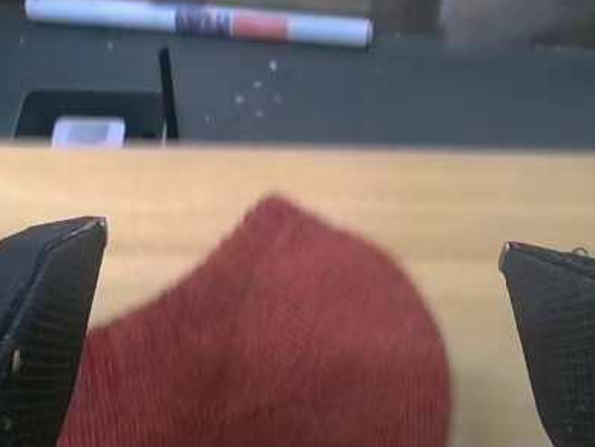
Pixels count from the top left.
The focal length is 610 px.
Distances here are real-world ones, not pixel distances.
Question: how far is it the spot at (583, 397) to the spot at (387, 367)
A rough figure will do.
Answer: Just about 5 centimeters.

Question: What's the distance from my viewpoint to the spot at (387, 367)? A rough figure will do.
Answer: Depth: 13 centimeters.

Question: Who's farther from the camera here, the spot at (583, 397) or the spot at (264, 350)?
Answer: The spot at (264, 350), it's more distant.

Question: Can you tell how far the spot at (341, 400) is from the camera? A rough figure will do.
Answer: Approximately 12 centimeters.

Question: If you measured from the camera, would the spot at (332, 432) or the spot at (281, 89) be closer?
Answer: That's the spot at (332, 432).

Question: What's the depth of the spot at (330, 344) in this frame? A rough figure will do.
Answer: It's about 13 centimeters away.

